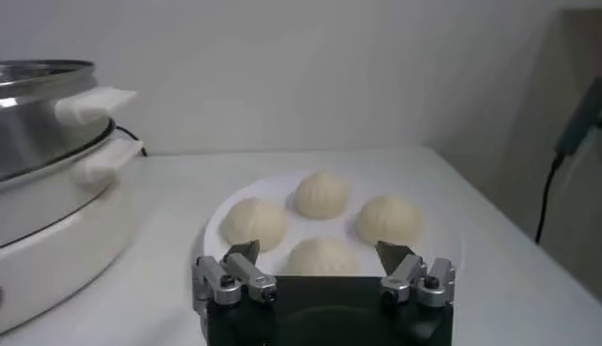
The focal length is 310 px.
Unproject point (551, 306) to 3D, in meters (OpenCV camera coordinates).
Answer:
(0.284, 0.151, 0.351)

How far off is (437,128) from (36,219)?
0.598 metres

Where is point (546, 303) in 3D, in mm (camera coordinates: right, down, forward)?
(280, 149, 354)

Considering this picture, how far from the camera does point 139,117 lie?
0.602 m

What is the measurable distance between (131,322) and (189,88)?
0.409m

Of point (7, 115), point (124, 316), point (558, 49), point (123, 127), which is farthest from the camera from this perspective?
point (123, 127)

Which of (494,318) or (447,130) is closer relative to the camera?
(494,318)

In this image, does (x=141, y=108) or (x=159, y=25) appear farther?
(x=141, y=108)

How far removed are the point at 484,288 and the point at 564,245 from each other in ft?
1.184

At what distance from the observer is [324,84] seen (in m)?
0.561

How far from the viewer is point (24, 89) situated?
25.5cm

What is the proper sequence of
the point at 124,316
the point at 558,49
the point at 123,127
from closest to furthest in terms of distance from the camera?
the point at 124,316
the point at 558,49
the point at 123,127

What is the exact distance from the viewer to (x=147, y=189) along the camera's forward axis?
54.3 cm

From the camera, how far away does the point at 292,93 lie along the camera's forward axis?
57.1 centimetres

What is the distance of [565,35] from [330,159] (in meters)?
0.448

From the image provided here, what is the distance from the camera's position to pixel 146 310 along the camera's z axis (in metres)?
0.326

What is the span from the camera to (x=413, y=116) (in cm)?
57.8

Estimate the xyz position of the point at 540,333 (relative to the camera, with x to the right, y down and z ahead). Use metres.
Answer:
(0.247, 0.166, 0.319)

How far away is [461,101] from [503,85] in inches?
2.95

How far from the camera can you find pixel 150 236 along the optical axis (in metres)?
0.431

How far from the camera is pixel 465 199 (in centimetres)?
54.2

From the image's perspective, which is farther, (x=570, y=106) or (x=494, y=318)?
(x=570, y=106)

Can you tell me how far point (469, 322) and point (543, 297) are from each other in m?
0.111
